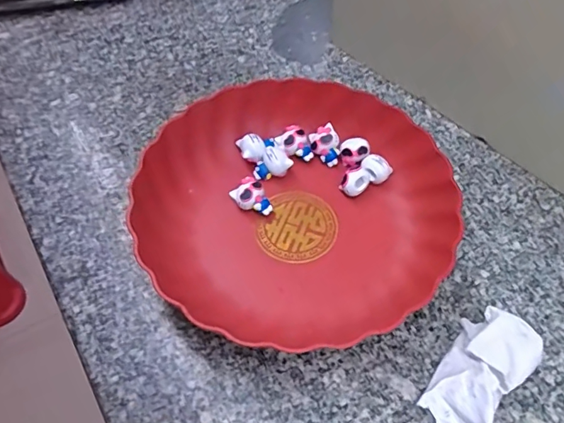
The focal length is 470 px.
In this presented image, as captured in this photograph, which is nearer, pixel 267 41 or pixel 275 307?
pixel 275 307

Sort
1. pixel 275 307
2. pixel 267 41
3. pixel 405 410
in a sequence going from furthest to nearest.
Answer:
pixel 267 41, pixel 275 307, pixel 405 410

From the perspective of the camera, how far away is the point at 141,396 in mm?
315

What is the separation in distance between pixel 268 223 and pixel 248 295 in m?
0.067

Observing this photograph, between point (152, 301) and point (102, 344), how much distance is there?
45 millimetres

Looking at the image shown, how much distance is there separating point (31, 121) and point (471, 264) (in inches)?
16.70

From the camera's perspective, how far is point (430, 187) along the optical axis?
38.5cm

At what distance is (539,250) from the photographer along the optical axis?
38.4 centimetres

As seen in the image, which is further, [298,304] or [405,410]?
[298,304]

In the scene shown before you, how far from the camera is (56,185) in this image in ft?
1.382

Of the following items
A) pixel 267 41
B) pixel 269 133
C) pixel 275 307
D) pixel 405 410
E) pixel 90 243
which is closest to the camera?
pixel 405 410

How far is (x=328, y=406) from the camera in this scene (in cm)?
31.1

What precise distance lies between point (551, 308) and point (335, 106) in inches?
9.68

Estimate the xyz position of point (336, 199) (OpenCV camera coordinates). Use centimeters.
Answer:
(4.9, -1.0, 41.3)

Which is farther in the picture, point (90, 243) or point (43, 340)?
point (43, 340)

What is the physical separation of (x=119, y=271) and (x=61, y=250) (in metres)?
0.052

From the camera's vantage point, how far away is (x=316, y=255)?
1.241 feet

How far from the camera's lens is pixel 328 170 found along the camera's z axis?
16.81 inches

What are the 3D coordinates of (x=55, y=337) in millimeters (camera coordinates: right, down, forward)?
(-547, 308, 1137)

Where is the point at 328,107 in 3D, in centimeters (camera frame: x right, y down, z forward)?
(4.3, -9.2, 42.7)

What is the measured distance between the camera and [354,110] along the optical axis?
423 millimetres

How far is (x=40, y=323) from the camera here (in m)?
1.138

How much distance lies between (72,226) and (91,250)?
0.100 feet
